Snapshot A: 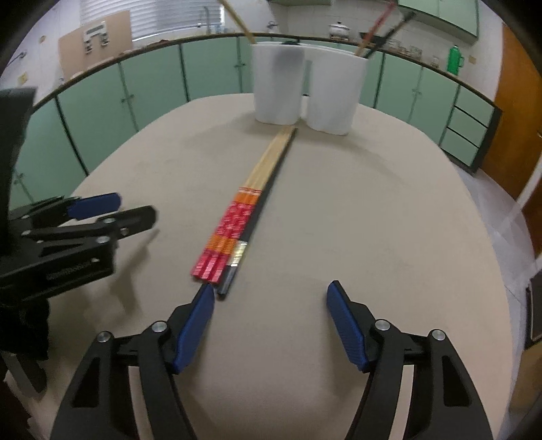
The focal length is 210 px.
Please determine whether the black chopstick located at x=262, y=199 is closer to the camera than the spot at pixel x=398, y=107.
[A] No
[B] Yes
B
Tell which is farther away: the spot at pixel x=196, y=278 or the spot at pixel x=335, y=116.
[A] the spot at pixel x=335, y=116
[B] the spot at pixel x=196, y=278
A
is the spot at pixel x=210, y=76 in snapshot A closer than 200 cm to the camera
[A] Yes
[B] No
A
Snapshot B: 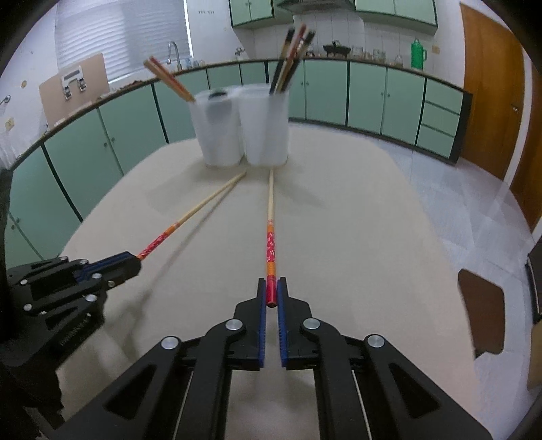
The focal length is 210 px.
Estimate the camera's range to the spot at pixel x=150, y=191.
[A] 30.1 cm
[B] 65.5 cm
A
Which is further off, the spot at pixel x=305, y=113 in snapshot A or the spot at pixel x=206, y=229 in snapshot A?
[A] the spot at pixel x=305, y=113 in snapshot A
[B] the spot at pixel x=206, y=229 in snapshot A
A
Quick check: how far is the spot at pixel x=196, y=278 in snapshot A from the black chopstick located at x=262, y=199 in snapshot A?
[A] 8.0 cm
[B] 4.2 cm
A
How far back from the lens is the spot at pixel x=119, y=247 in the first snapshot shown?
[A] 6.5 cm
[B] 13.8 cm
B
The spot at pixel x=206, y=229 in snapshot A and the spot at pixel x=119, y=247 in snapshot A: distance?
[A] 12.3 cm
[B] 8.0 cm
B
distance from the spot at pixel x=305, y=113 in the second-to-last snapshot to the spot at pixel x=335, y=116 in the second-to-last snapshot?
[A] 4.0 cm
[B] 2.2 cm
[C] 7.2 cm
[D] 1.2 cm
C
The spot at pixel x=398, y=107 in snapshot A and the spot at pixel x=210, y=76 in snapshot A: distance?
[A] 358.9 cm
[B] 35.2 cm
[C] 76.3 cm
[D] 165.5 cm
D
